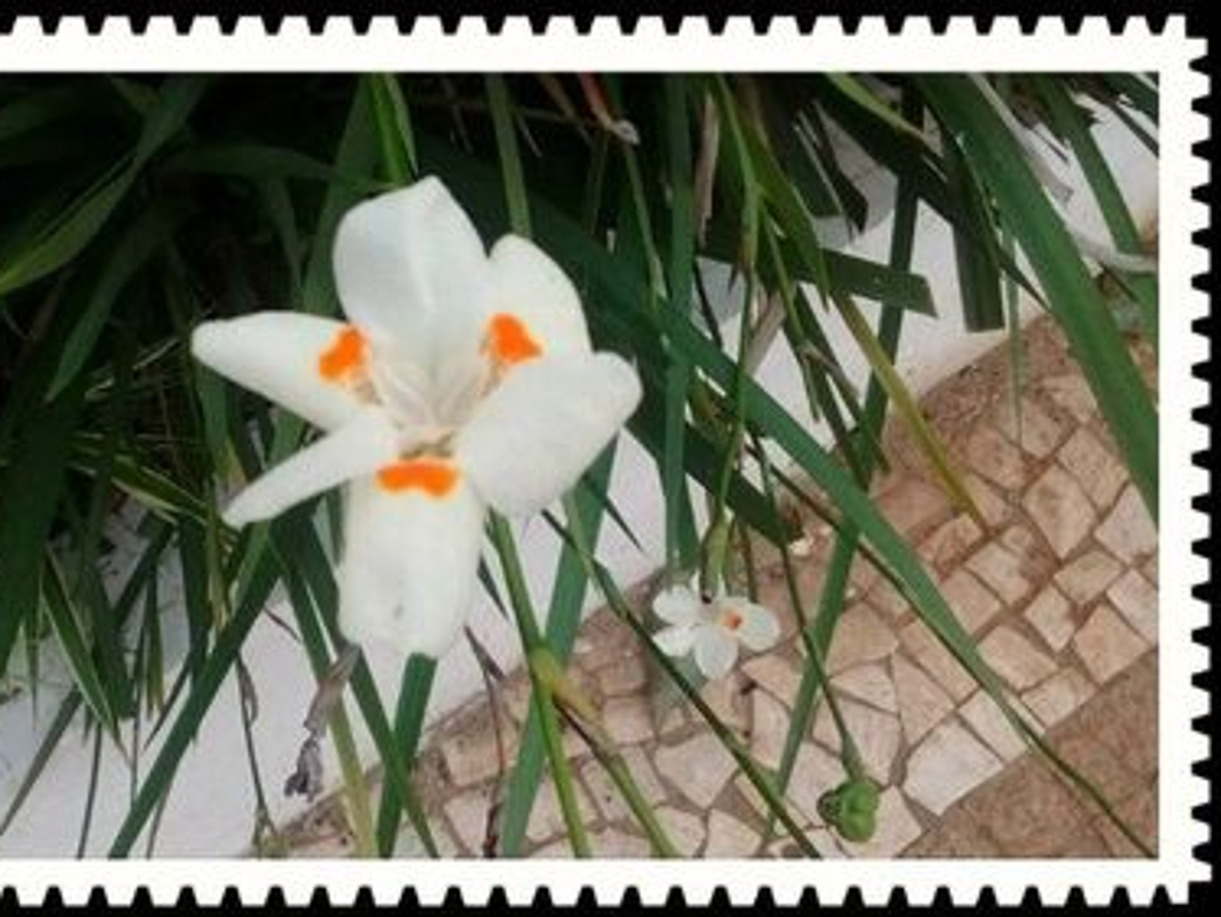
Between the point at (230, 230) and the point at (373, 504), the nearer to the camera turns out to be the point at (373, 504).
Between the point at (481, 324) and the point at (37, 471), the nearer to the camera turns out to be the point at (481, 324).
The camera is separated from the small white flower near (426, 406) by 0.377 meters.
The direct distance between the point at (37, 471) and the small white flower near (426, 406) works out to 0.130 meters.
